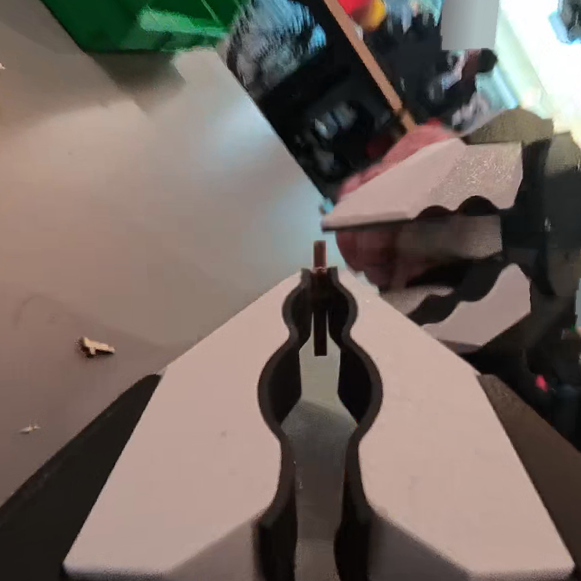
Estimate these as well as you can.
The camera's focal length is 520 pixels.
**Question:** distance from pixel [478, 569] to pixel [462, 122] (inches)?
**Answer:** My estimate is 85.4 inches.

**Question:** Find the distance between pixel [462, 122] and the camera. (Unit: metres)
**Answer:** The camera is 2.015 metres from pixel [462, 122].

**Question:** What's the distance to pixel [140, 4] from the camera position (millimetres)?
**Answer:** Close to 382 millimetres.

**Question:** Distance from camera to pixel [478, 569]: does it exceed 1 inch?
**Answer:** Yep

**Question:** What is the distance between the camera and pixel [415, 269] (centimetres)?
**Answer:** Roughly 24.6 centimetres from the viewpoint.

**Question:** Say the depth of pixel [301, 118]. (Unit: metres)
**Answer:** Pixel [301, 118] sits about 2.557 metres away.

